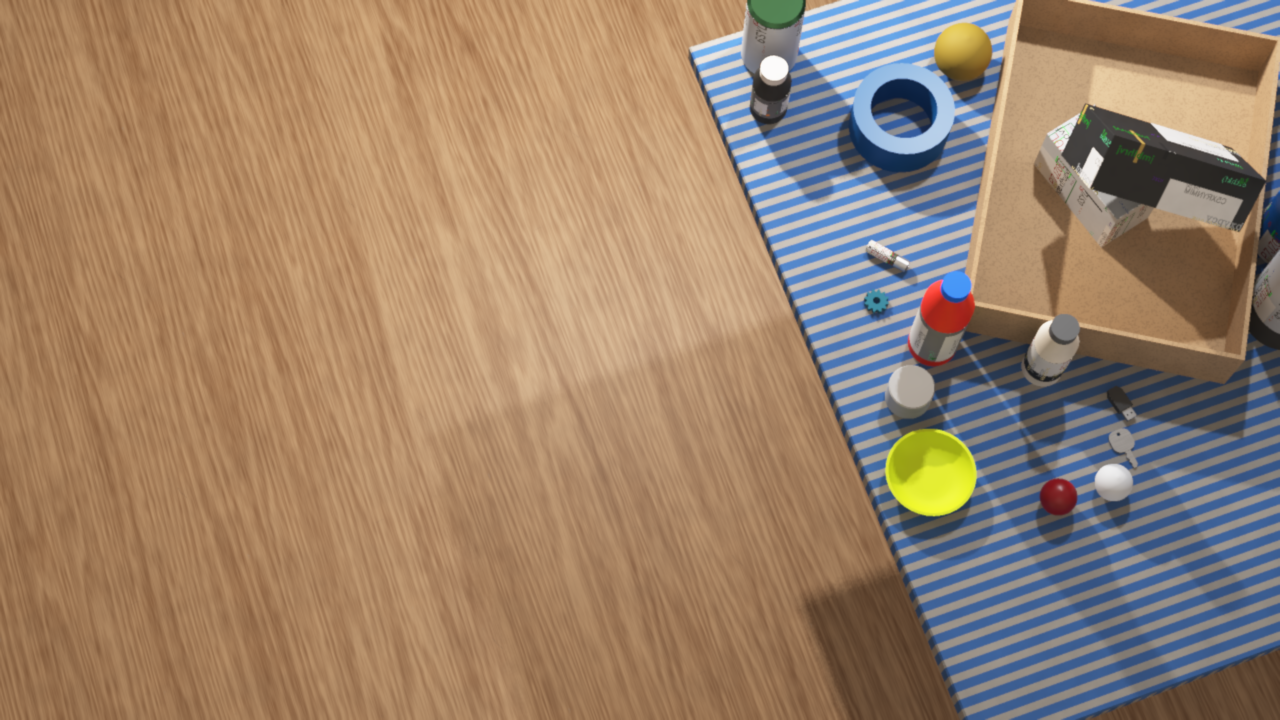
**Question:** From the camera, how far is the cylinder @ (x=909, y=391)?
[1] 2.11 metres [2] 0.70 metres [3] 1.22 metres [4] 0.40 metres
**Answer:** 1

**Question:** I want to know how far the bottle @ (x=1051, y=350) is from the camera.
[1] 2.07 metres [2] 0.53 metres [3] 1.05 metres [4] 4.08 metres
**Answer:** 1

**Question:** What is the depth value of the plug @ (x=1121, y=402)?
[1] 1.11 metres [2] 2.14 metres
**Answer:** 2

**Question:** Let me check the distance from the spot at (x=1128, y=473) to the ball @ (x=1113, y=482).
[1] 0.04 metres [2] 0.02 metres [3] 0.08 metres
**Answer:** 2

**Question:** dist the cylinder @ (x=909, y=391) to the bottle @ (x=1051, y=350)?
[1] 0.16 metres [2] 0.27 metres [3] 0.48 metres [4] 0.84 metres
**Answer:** 1

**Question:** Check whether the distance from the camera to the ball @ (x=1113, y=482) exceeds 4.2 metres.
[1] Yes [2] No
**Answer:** 2

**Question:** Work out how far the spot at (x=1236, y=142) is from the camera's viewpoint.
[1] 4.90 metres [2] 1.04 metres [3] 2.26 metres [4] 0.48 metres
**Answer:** 3

